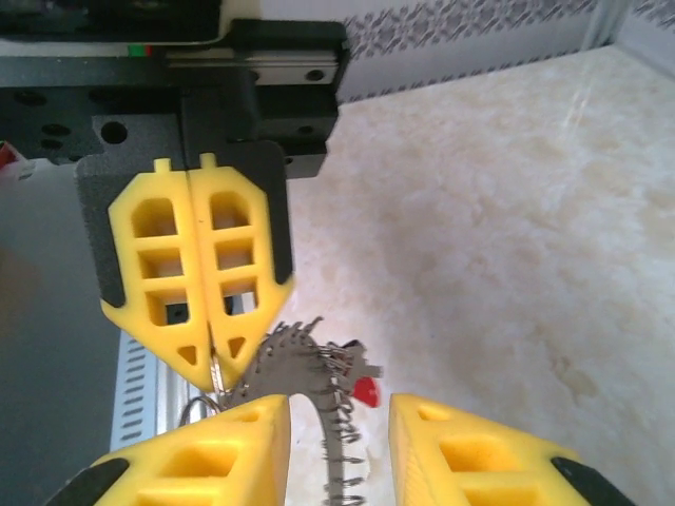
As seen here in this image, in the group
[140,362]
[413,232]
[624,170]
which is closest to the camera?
[140,362]

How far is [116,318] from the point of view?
0.105 m

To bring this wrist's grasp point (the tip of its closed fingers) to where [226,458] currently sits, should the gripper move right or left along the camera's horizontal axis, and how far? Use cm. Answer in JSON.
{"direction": "left", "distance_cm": 2.0}

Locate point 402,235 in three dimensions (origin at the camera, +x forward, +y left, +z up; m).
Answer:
(0.485, -0.075, 0.025)

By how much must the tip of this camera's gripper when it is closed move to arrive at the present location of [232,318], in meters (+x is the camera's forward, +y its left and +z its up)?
(0.021, 0.029, 0.018)

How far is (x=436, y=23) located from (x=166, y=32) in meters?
0.707

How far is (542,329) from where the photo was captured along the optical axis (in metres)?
0.395

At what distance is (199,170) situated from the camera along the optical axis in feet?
0.349

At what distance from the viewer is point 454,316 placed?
412 mm

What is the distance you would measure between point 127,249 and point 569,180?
54.9cm

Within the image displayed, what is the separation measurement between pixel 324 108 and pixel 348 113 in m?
0.552

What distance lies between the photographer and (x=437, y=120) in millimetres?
626

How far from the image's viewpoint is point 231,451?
7.0cm

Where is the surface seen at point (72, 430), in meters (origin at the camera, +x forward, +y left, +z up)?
(0.370, 0.239, -0.156)

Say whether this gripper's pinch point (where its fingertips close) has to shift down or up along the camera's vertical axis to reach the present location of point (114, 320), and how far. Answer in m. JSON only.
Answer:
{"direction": "up", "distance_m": 0.019}

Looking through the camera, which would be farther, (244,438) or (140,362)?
(140,362)

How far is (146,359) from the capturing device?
409mm

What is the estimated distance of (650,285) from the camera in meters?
0.414

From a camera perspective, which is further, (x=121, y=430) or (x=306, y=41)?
(x=121, y=430)

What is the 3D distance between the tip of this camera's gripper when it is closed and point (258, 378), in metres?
0.045

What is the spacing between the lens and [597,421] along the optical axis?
33.9 centimetres

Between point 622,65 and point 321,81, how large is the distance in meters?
0.777

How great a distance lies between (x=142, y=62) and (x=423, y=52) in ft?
2.358

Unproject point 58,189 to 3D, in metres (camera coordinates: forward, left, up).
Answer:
(0.592, 0.403, 0.098)

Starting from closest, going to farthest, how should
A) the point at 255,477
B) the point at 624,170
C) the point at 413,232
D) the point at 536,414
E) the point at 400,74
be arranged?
1. the point at 255,477
2. the point at 536,414
3. the point at 413,232
4. the point at 624,170
5. the point at 400,74

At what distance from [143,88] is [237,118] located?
0.077 ft

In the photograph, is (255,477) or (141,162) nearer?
(255,477)
